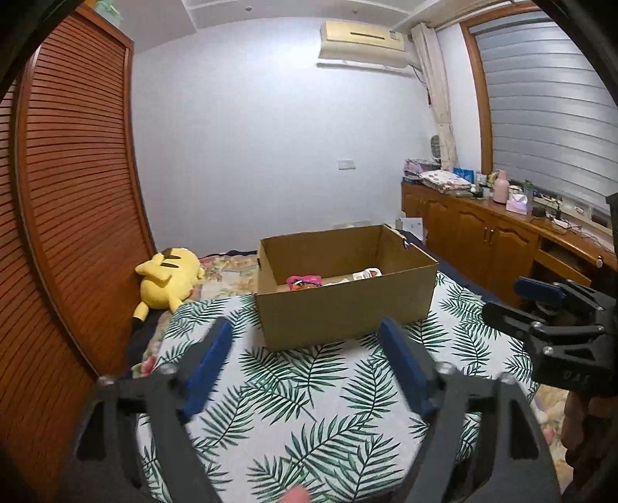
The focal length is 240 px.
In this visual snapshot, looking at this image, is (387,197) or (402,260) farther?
(387,197)

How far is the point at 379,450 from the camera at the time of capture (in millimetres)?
205

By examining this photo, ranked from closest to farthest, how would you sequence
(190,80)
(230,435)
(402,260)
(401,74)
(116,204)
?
(230,435)
(402,260)
(116,204)
(190,80)
(401,74)

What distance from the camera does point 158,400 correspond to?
5.6 cm

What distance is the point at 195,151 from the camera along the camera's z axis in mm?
1750

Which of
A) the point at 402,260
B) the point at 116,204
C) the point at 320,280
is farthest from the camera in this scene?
the point at 116,204

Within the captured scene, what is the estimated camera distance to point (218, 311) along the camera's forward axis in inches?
19.78

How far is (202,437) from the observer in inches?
8.93

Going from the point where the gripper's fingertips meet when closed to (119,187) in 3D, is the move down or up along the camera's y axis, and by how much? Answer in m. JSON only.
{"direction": "up", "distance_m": 0.340}

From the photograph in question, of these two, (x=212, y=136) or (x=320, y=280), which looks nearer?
(x=320, y=280)

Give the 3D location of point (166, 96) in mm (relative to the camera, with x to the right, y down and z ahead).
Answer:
(-1240, -1415, 1465)

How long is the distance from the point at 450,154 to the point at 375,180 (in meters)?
0.799

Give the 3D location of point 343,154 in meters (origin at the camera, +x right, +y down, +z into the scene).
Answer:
(0.340, -0.944, 2.027)

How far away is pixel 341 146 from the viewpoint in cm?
199.2

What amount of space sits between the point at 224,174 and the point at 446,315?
1.969m

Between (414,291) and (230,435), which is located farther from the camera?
(414,291)

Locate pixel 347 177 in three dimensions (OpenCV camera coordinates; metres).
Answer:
(0.379, -0.746, 2.124)

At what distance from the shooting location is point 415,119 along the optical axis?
197.8 centimetres

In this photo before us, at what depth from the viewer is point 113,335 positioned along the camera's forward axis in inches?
23.90

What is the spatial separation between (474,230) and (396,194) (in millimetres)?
1055

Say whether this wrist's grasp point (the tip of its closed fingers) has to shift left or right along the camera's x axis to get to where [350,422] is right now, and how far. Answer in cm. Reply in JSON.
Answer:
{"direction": "right", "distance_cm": 5.7}

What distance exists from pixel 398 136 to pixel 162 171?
227.6 centimetres

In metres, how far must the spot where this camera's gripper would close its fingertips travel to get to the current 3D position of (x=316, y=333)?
0.262

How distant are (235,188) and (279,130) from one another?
2.082ft

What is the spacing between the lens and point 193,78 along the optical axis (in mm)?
1458

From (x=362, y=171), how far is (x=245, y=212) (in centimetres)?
116.2

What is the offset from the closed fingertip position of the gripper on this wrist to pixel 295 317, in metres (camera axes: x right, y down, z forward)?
(-0.018, 0.057, 0.224)
